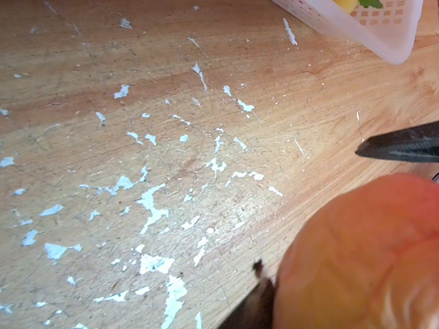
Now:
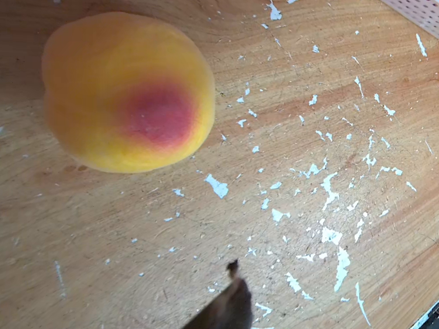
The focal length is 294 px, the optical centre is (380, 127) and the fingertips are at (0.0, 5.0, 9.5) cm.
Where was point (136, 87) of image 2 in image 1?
out of view
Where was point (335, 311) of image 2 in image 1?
out of view
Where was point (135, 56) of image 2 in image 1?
out of view
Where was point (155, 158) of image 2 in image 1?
out of view
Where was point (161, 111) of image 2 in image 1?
out of view
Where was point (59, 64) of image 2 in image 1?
out of view
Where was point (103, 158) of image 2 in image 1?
out of view
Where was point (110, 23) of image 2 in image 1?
out of view
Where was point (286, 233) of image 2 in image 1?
[75, 272]
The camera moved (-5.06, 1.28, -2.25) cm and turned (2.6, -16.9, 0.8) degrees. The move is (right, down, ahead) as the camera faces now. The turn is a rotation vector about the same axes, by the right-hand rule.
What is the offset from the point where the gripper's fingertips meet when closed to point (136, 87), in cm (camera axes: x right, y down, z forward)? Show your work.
Same point in image 1: out of view, so can't triangulate
Estimated depth: about 13.6 cm
Right of the camera: about -11.4 cm
Down from the camera: about -1.7 cm
From the fingertips = (right, down, depth) - fingertips = (-11.4, -1.7, 13.6) - (0.0, 5.0, 9.5) = (-11.4, -6.7, 4.1) cm
Between the fingers? no
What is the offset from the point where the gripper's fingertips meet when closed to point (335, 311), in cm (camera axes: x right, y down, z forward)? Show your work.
Same point in image 1: out of view, so can't triangulate
Estimated depth: about 28.4 cm
Right of the camera: about -4.3 cm
Down from the camera: about 16.7 cm
From the fingertips = (right, down, depth) - fingertips = (-4.3, 16.7, 28.4) - (0.0, 5.0, 9.5) = (-4.3, 11.7, 18.9) cm
Between the fingers? no
